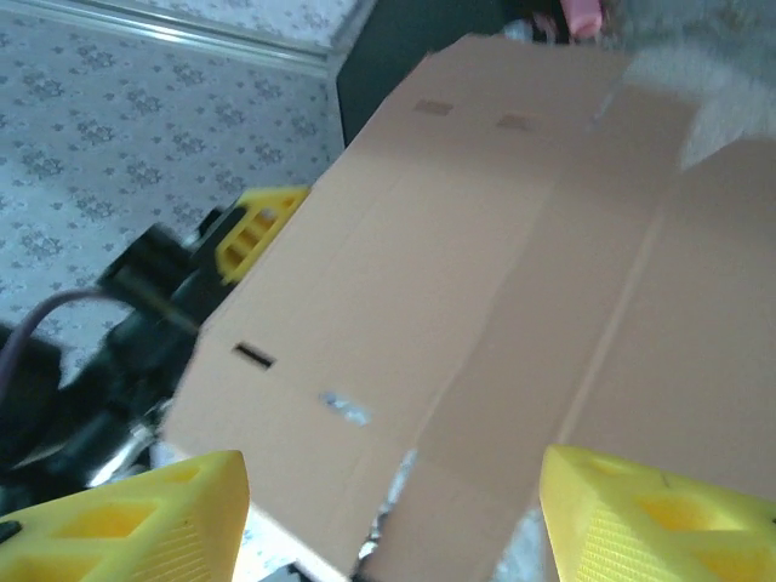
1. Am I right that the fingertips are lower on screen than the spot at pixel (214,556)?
No.
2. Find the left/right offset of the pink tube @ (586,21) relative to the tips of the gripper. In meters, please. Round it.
0.14 m to the right.
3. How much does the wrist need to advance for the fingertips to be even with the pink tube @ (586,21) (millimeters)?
301 mm.
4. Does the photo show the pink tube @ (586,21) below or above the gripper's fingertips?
Above.
